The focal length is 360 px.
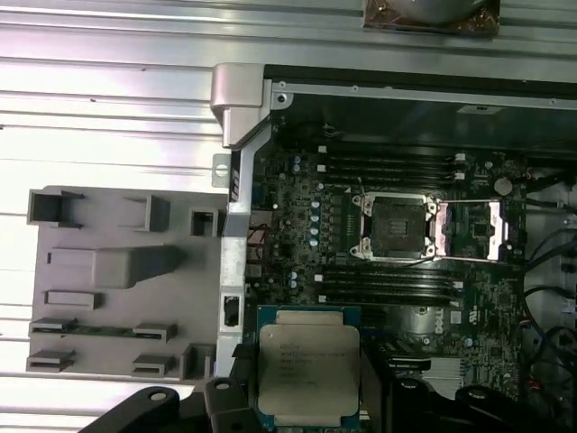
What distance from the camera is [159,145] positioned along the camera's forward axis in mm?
409

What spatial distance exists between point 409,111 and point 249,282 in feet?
0.741

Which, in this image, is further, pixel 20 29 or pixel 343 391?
pixel 20 29

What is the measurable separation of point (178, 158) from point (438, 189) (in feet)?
0.969

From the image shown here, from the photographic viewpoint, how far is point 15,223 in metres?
0.404

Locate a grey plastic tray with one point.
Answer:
(109, 289)

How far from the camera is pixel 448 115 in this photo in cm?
30.1

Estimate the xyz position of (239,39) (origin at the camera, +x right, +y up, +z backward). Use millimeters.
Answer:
(-58, 213, -417)

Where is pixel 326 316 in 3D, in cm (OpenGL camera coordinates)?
(1.6, -4.1, -15.3)

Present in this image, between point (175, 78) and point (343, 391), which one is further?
point (175, 78)

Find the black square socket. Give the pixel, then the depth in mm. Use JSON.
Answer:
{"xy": [397, 225], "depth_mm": 389}

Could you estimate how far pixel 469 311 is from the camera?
389 millimetres

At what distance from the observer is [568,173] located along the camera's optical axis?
1.318 ft

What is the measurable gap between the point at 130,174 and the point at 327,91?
26.7 centimetres

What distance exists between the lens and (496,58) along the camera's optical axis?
0.423 m

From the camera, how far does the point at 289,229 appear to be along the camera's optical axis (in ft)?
1.281

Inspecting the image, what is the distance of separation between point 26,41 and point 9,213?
20.1 cm

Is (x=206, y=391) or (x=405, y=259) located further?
(x=405, y=259)

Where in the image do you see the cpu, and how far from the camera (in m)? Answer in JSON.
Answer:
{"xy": [308, 364], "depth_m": 0.146}

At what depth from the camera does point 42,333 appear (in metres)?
0.374
